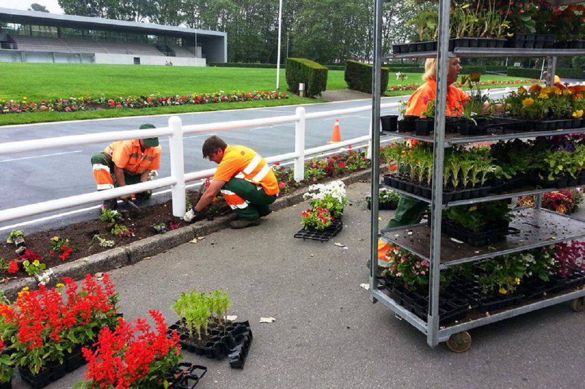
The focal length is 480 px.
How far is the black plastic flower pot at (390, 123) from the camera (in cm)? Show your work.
Endpoints: (380, 122), (397, 122)
True size ~ 14.0 cm
Size in pixels = 397 - 380 = 17 px
Depth = focal length * true size / size in pixels = 480 * 14.0 / 17 = 395.3 cm
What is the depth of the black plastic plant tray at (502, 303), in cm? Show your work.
Endpoints: (477, 307), (521, 301)
True size ~ 35.8 cm
Size in pixels = sqrt((521 - 477)**2 + (307 - 301)**2) = 44 px
Depth = focal length * true size / size in pixels = 480 * 35.8 / 44 = 390.5 cm
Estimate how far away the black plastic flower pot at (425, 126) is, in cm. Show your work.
Endpoints: (415, 126), (434, 126)
True size ~ 14.1 cm
Size in pixels = 434 - 415 = 19 px
Depth = focal length * true size / size in pixels = 480 * 14.1 / 19 = 356.2 cm
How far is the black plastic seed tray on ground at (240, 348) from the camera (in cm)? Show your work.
Endpoints: (248, 326), (233, 368)
True size ~ 33.5 cm
Size in pixels = sqrt((248 - 233)**2 + (368 - 326)**2) = 45 px
Depth = focal length * true size / size in pixels = 480 * 33.5 / 45 = 357.3 cm
